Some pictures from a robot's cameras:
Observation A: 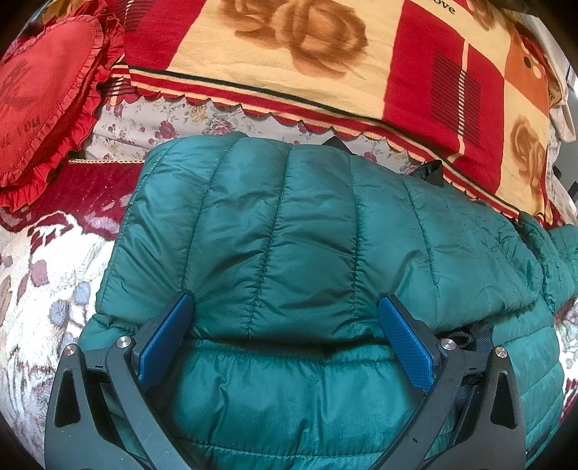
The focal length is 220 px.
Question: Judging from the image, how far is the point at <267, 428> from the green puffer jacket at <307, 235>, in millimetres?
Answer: 94mm

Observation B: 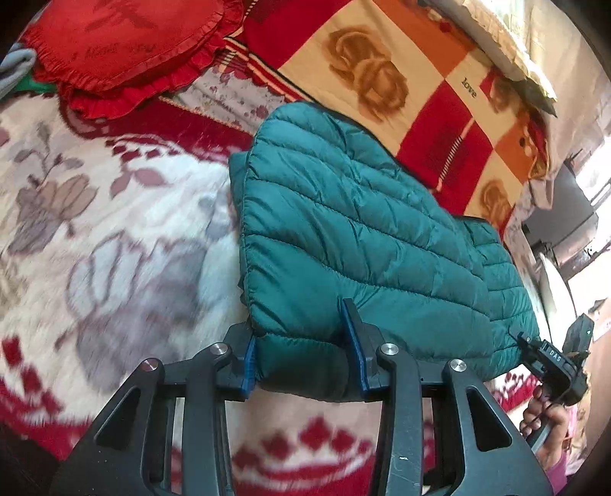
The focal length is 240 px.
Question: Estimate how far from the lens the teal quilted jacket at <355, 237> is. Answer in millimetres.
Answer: 144mm

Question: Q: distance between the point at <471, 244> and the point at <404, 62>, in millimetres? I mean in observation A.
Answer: 259mm

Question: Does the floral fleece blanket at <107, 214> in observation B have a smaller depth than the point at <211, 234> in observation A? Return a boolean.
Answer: false

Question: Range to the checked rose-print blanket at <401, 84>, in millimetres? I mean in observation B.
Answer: 364mm

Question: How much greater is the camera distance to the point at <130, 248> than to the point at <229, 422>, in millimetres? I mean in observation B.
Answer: 31mm

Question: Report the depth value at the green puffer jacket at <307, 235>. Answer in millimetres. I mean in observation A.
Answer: 115mm

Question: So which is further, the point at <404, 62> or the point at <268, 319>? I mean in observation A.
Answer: the point at <404, 62>

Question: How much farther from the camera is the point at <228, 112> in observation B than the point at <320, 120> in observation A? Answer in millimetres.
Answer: 116mm

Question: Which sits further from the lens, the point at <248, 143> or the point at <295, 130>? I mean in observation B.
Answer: the point at <248, 143>

